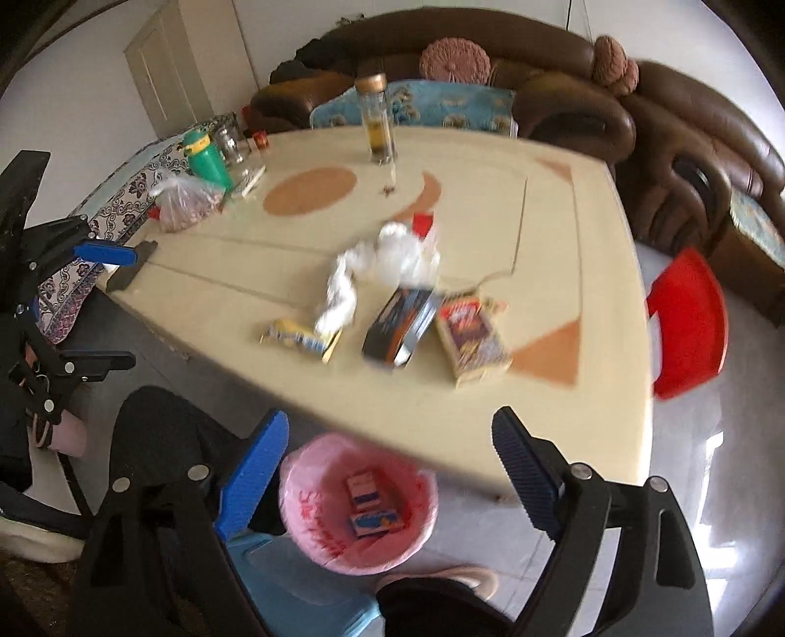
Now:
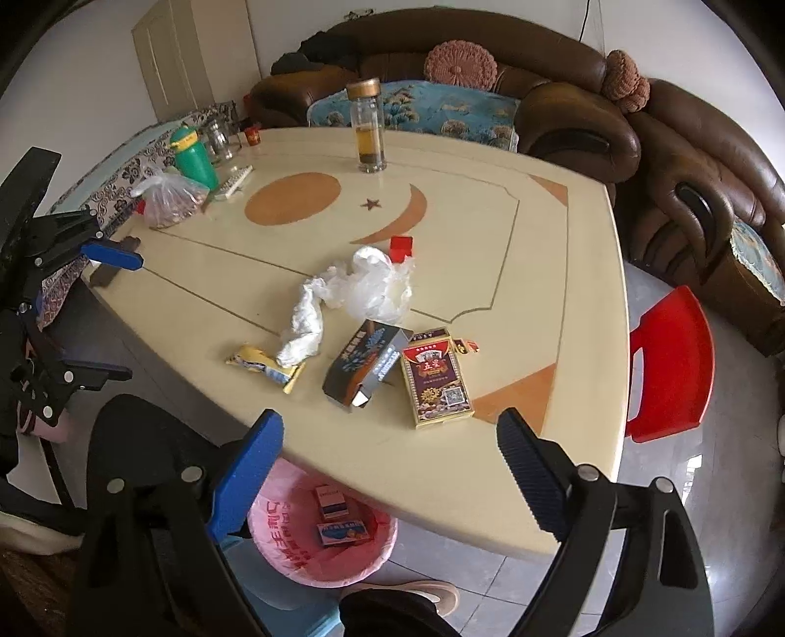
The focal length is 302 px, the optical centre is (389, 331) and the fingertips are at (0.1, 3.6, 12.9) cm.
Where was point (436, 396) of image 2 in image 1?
[474, 350]
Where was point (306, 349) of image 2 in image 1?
[342, 317]
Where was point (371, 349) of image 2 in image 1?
[407, 311]
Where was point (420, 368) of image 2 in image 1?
[455, 327]
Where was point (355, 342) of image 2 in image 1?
[391, 306]
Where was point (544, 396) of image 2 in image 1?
[573, 349]
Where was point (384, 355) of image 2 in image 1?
[420, 315]
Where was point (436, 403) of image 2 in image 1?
[474, 356]
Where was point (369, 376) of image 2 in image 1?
[409, 334]
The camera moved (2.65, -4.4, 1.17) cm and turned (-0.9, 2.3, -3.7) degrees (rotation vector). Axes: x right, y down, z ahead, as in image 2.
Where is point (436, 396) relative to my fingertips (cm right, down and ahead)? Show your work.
Match in image 1: (474, 350)
Lens distortion: small
With the camera's turn undone = (474, 350) rotated by (0.9, -2.3, 3.7) degrees = (460, 350)
Disparity in y = 350 − 396 = -46 px
Pixels from centre = 350 − 331 = 19 px
Depth = (focal length × move down − pixels from centre × move ahead) / disparity = (302 × (-4.4) − 19 × 1.17) / (-46) = (-1328.8 − 22.23) / (-46) = -1351.03 / (-46) = 29.4 cm
Right of the camera ≈ 4.7 cm
Down from the camera ≈ 6.5 cm
From the fingertips = (right, down, depth) − fingertips = (4.7, 6.5, 29.4) − (0.1, 3.6, 12.9) = (4.6, 2.9, 16.5) cm
Between the fingers? no
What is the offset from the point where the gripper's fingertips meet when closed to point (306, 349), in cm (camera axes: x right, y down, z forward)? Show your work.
Match in image 1: (342, 317)
Lens distortion: small
With the camera's turn undone = (342, 317) rotated by (0.9, -2.3, 3.7) degrees = (331, 309)
Disparity in y = 309 − 349 = -40 px
Pixels from centre = 309 − 331 = -22 px
Depth = (focal length × move down − pixels from centre × move ahead) / disparity = (302 × (-4.4) − (-22) × 1.17) / (-40) = (-1328.8 − (-25.74)) / (-40) = -1303.06 / (-40) = 32.6 cm
Right of the camera ≈ -9.1 cm
Down from the camera ≈ 2.0 cm
From the fingertips = (right, down, depth) − fingertips = (-9.1, 2.0, 32.6) − (0.1, 3.6, 12.9) = (-9.2, -1.6, 19.7) cm
Between the fingers? no
